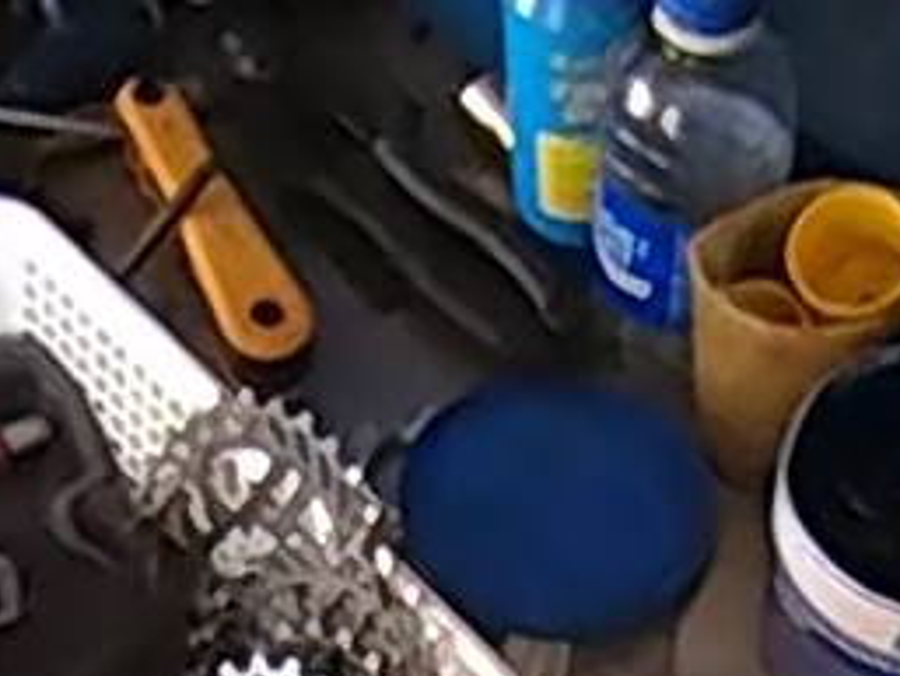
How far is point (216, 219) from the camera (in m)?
0.78
